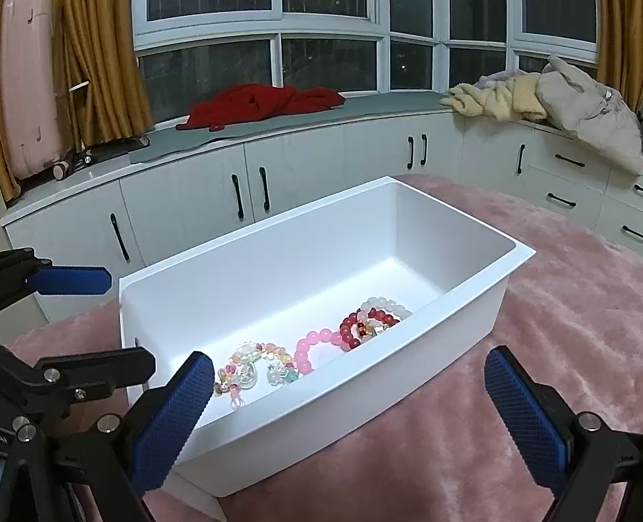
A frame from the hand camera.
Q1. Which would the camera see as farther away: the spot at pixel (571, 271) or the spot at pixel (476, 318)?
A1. The spot at pixel (571, 271).

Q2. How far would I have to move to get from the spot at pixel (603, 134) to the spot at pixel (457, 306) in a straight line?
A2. About 114.0cm.

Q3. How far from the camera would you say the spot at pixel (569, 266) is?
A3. About 31.0cm.

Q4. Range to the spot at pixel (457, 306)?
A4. About 18.4cm.

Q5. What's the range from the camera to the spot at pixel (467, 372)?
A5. About 24.4cm.

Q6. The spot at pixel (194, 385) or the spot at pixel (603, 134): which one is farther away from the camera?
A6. The spot at pixel (603, 134).

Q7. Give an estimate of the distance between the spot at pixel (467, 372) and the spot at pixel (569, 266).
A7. About 19.9cm.

